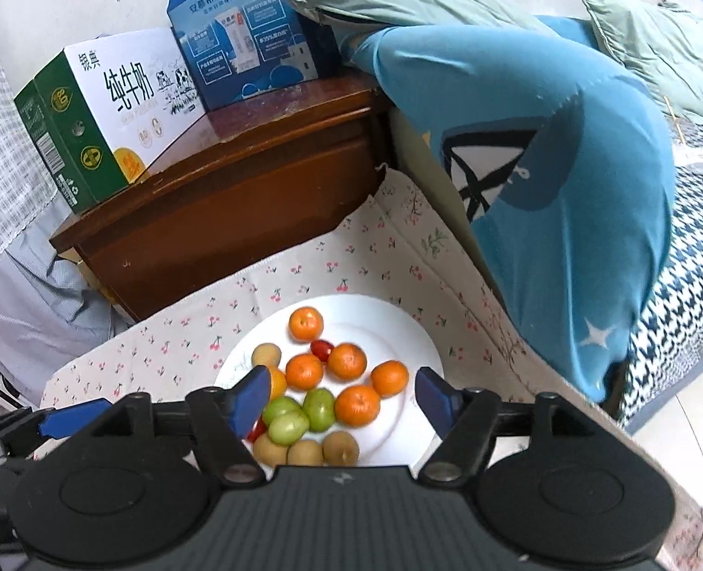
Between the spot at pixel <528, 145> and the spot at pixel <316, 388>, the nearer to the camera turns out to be the spot at pixel <528, 145>.
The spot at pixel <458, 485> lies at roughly 2.1 inches from the camera.
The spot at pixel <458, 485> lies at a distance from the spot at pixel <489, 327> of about 8.1 inches.
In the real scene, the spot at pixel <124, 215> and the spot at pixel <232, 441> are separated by 15.8 inches, point to point.
